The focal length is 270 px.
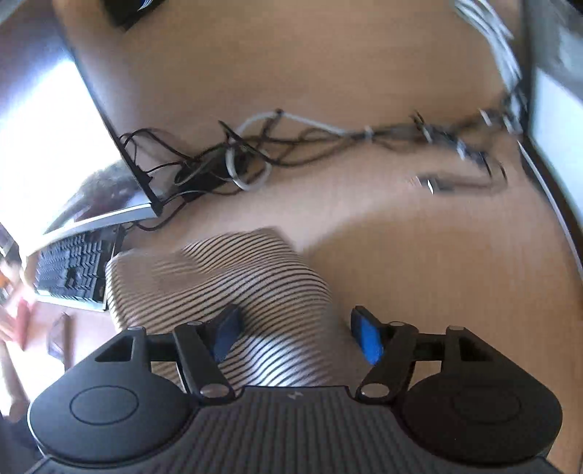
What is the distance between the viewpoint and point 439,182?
0.200 metres

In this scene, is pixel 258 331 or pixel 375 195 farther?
pixel 375 195

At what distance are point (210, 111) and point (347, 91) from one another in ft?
0.637

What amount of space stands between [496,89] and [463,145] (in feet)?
0.391

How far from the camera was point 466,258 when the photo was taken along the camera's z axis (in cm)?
15.3

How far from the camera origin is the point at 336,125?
12.56 inches

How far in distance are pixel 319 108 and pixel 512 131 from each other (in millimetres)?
231

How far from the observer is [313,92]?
0.967 feet

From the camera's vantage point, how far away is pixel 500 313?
123 mm

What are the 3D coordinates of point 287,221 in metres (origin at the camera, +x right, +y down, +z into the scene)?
(-0.008, -0.023, 0.234)

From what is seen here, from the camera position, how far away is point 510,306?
12.2 cm

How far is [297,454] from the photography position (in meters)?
0.037

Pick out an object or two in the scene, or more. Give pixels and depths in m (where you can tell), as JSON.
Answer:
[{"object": "keyboard", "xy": [73, 270], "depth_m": 0.297}, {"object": "shirt", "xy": [219, 281]}]

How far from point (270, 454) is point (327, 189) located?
22.7 centimetres

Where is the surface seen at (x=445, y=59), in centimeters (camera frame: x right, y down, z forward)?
(16.9, -21.5, 21.8)

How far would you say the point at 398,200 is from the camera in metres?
0.204

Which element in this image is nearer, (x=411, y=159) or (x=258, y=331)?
(x=258, y=331)

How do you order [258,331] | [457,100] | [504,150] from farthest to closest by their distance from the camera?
[457,100] → [504,150] → [258,331]
